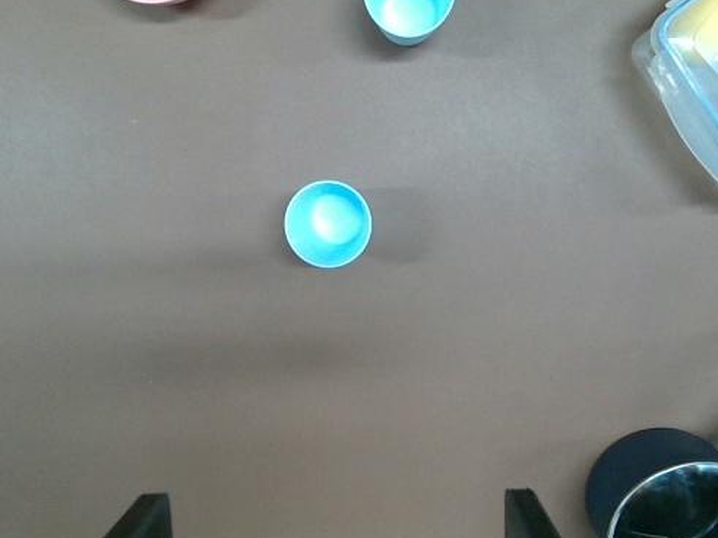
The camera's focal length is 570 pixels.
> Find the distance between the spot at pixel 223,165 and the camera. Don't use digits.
twenty-three inches
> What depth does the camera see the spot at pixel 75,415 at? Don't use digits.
twenty-five inches
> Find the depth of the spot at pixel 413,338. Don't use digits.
twenty-three inches
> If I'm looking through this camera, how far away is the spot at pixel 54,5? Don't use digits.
twenty-two inches
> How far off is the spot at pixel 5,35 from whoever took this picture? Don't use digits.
twenty-three inches
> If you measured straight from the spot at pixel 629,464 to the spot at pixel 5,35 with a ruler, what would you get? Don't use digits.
thirty inches
